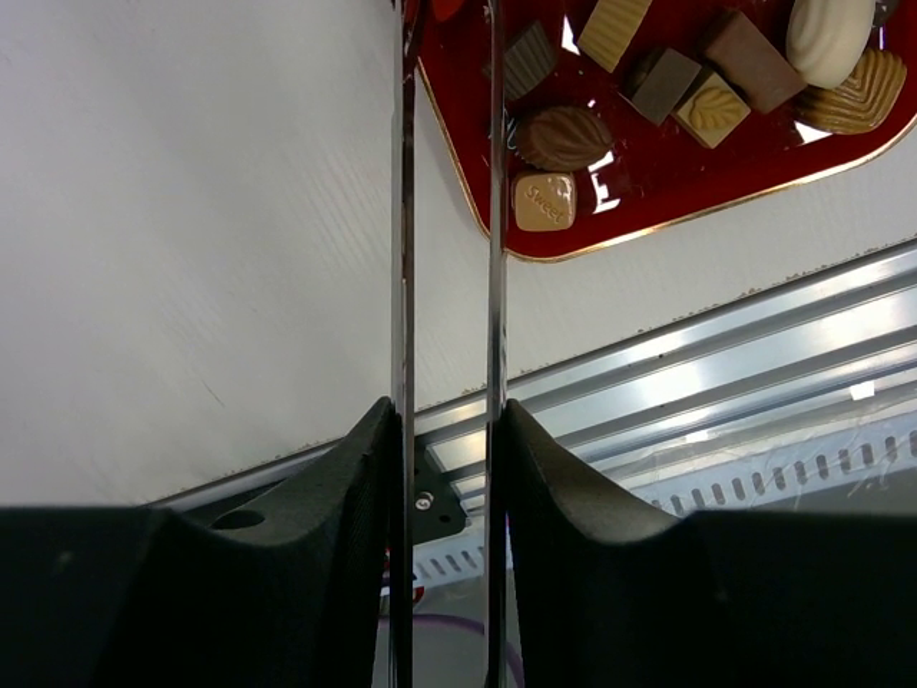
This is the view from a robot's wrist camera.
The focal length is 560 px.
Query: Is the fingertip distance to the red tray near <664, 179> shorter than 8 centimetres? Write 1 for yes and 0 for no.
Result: 0
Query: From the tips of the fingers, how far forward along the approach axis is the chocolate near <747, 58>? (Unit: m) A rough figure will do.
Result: Around 0.11 metres forward.
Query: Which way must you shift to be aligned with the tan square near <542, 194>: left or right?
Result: Confirmed: right.
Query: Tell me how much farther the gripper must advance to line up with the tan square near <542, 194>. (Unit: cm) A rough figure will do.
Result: Still 11 centimetres.
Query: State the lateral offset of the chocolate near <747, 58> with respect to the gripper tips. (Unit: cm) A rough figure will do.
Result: 10 centimetres to the right to line up with the chocolate near <747, 58>.
